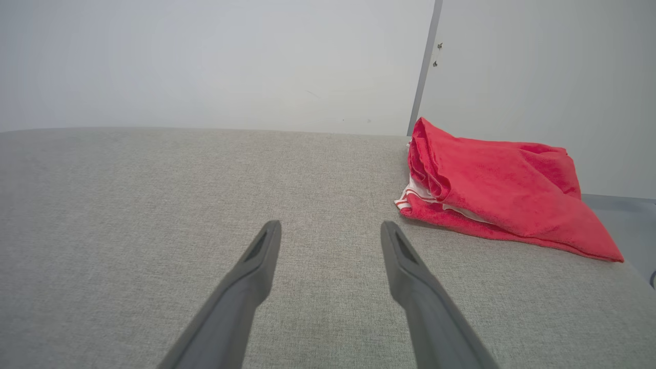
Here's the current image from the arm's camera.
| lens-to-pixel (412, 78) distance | 57.5 centimetres |
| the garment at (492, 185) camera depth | 26.3 centimetres |
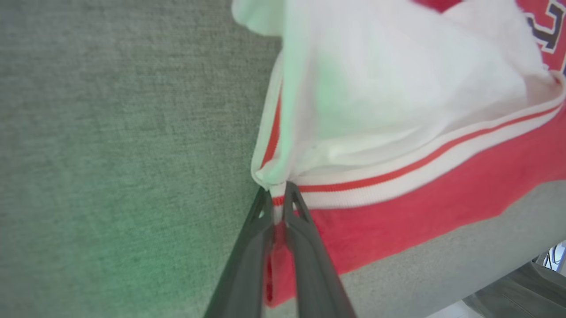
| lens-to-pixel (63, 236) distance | 7.7 centimetres |
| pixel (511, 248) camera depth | 17.2 centimetres |
